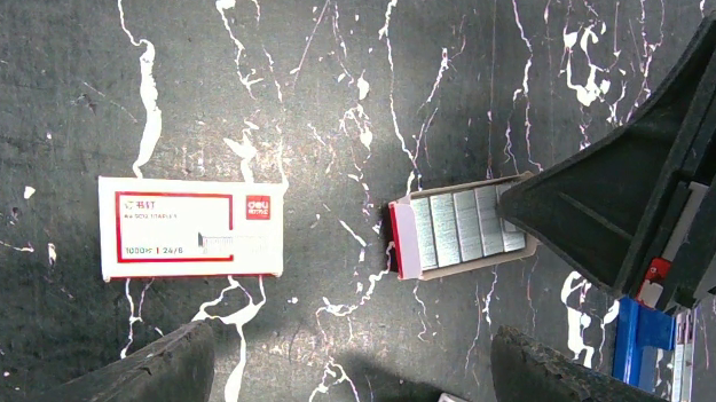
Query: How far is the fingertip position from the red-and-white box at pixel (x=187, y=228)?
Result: 8.5 cm
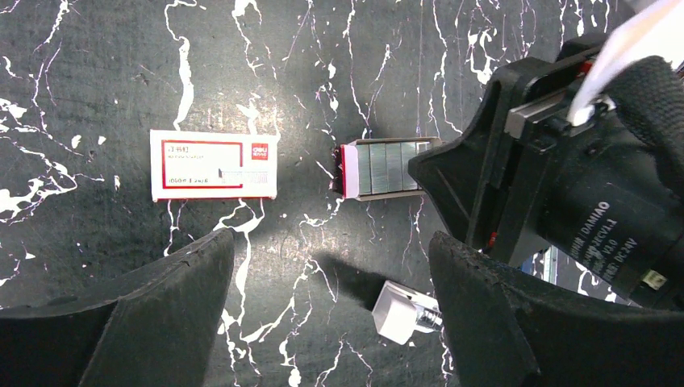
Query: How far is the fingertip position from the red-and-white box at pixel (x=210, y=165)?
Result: 9.0 cm
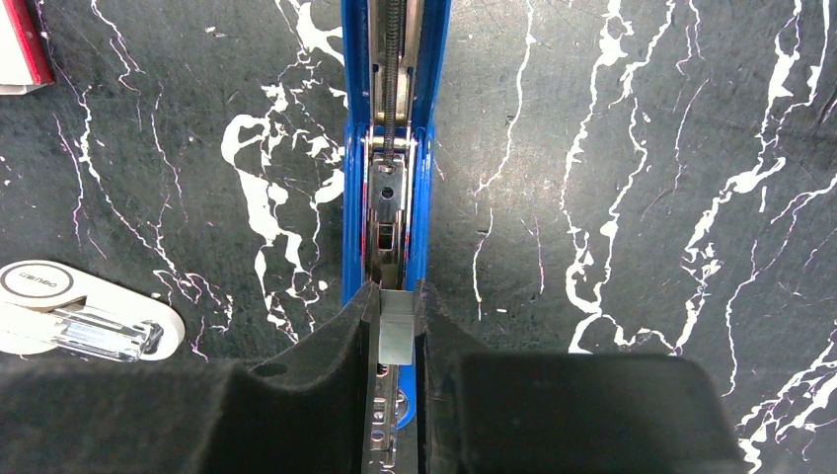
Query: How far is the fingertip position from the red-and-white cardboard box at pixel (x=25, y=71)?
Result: 13.6 cm
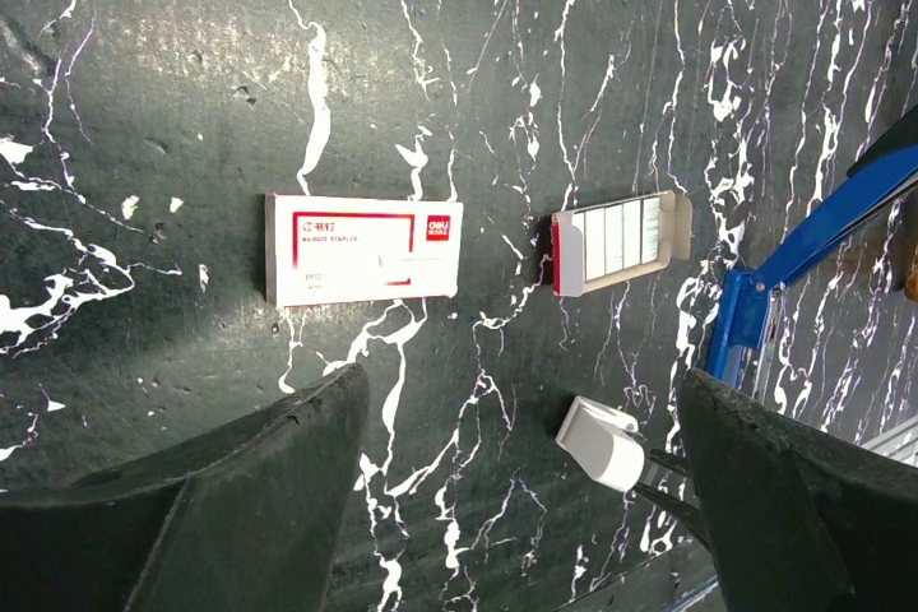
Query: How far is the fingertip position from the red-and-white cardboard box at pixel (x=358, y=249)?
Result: 8.2 cm
